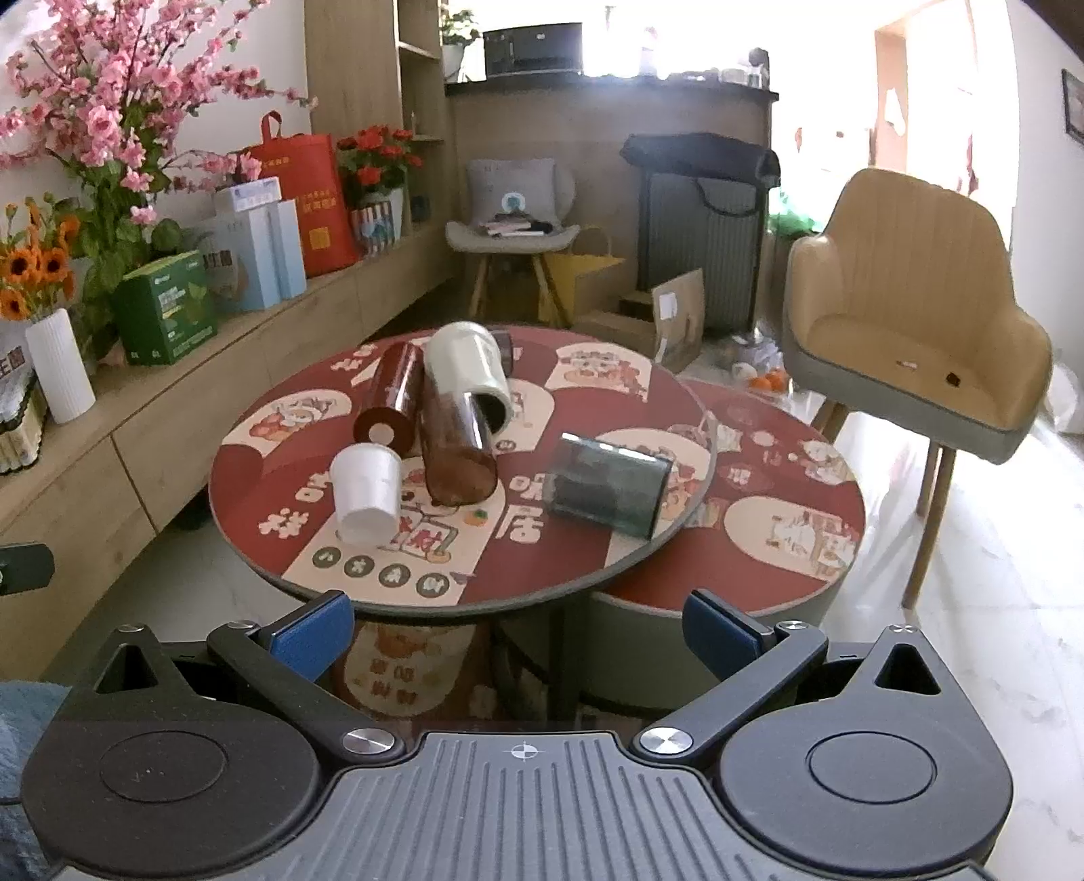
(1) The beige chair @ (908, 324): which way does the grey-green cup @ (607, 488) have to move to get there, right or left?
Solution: right
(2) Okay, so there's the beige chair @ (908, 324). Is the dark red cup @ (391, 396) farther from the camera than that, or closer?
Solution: closer
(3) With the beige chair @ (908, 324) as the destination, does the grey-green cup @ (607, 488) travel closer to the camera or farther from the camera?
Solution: farther
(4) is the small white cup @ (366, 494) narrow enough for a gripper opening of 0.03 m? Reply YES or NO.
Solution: NO
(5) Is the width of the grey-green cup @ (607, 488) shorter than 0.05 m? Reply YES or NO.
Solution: NO
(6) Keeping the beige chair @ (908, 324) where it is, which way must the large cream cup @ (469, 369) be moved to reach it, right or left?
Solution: right
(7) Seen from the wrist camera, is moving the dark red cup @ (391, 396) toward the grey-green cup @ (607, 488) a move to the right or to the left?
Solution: right
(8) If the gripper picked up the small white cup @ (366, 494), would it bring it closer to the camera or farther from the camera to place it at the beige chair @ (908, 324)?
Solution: farther
